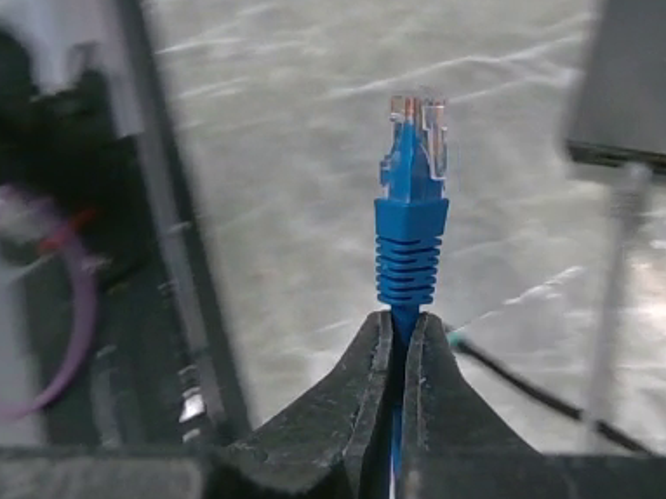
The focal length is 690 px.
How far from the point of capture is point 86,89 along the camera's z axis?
1.939ft

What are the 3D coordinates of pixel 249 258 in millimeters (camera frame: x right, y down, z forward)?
(-54, 6, 464)

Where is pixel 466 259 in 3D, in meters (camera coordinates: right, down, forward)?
(0.078, 0.006, 0.390)

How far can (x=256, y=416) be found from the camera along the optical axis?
42.0cm

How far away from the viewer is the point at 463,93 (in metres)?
0.431

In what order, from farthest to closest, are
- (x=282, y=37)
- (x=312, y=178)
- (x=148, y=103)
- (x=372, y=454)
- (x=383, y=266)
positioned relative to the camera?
1. (x=148, y=103)
2. (x=282, y=37)
3. (x=312, y=178)
4. (x=383, y=266)
5. (x=372, y=454)

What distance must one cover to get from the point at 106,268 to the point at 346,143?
7.66 inches

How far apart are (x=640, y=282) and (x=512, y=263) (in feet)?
0.232

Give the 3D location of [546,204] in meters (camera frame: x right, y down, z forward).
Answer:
(0.122, -0.026, 0.378)

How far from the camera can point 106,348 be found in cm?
49.0

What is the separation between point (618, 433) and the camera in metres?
0.318

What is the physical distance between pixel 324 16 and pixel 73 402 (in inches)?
12.70

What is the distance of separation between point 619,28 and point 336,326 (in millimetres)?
238

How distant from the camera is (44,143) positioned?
1.577ft

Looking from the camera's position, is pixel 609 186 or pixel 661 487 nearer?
pixel 661 487

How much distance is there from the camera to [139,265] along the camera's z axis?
502mm

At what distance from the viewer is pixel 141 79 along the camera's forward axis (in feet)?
1.899

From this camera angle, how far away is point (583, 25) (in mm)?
407

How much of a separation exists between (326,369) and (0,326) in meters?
0.277

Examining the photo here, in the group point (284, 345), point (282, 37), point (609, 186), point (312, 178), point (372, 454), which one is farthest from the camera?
point (282, 37)

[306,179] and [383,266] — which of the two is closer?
[383,266]

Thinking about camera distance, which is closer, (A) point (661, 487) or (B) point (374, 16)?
(A) point (661, 487)

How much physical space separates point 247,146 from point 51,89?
0.739 ft
